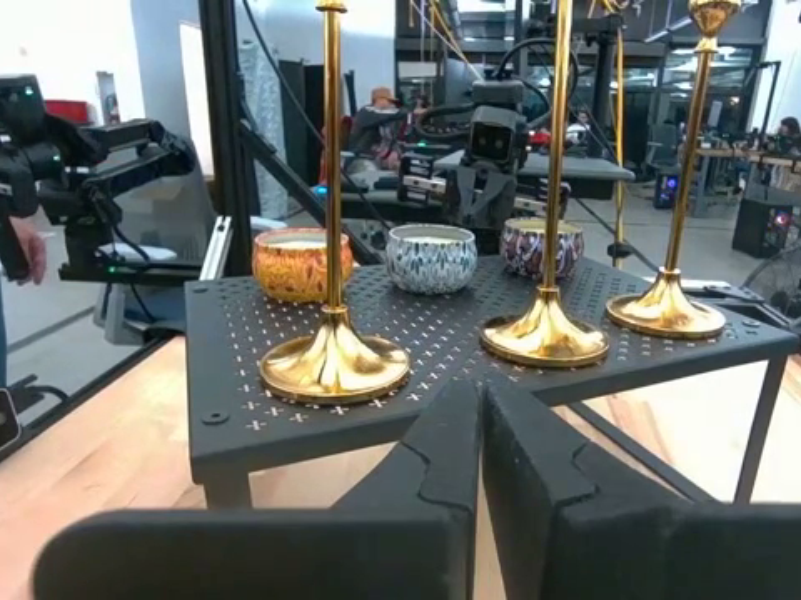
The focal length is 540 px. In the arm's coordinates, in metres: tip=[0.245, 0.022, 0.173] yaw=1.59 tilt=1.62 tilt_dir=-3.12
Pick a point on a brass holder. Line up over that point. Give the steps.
Brass holder: pixel (331, 367)
Going straight down, the gripper lands: below the picture
Gap right in the picture ≈ -0.050 m
Gap up in the picture ≈ 0.109 m
Picture right, in the arm's axes = (cos(yaw), sin(yaw)) = (cos(1.59), sin(1.59)) = (-0.019, 1.000)
Picture up, in the arm's axes = (-sin(yaw), cos(yaw)) = (-1.000, -0.019)
Move = gap right · picture right + gap up · picture up = -0.050 · (-0.019, 1.000) + 0.109 · (-1.000, -0.019) = (-0.108, -0.052) m
New position = tip + move = (0.245, 0.022) + (-0.108, -0.052) = (0.137, -0.030) m
Distance to move = √((-0.108)² + (-0.052)²) = 0.120 m
Lined up before moving (within 0.02 m)? 0.120 ≥ 0.02, so no
